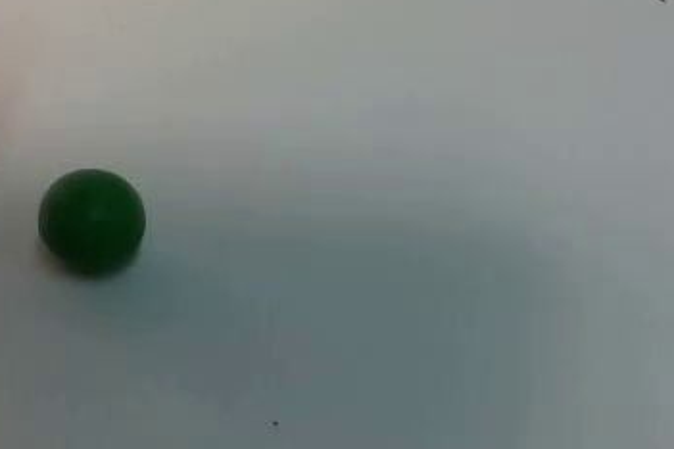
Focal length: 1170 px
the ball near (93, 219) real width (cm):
4.3
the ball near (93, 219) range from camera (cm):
47.9
